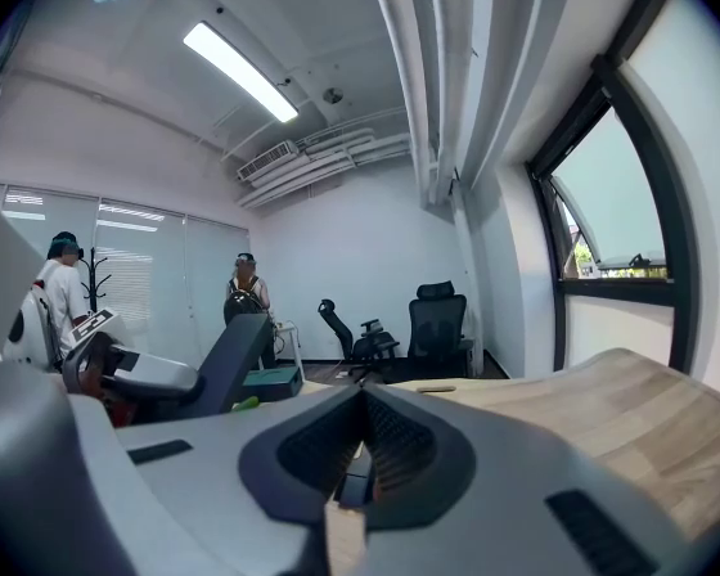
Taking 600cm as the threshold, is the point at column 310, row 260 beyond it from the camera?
no
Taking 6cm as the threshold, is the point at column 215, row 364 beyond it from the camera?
yes
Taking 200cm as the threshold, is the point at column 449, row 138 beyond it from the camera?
no
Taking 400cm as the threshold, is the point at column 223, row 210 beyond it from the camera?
no
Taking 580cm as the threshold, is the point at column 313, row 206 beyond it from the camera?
no
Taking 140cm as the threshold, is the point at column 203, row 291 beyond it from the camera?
yes
